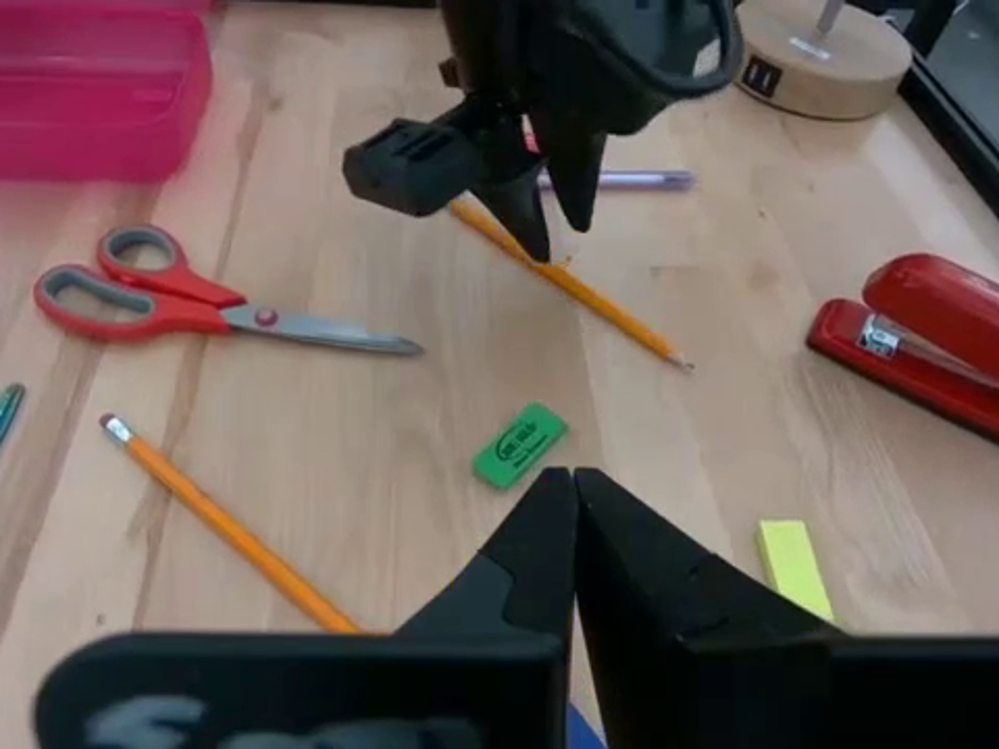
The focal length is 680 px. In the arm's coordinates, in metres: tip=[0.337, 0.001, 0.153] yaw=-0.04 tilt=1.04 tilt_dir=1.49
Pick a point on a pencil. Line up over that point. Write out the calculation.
Pencil: at (594, 302)
Going straight down, the gripper lands at: (502, 721)
Gap right in the picture ≈ 0.049 m
Gap up in the picture ≈ 0.205 m
Picture right, in the arm's axes = (cos(yaw), sin(yaw)) = (cos(-0.04), sin(-0.04)) = (0.999, -0.040)
Picture up, in the arm's axes = (-sin(yaw), cos(yaw)) = (0.040, 0.999)
Move = gap right × picture right + gap up × picture up = 0.049 × (0.999, -0.040) + 0.205 × (0.040, 0.999) = (0.057, 0.203) m
New position = tip + move = (0.337, 0.001) + (0.057, 0.203) = (0.394, 0.204) m
Distance to move = √(0.057² + 0.203²) = 0.211 m
Already lined up (within 0.02 m)? 0.211 ≥ 0.02, so no
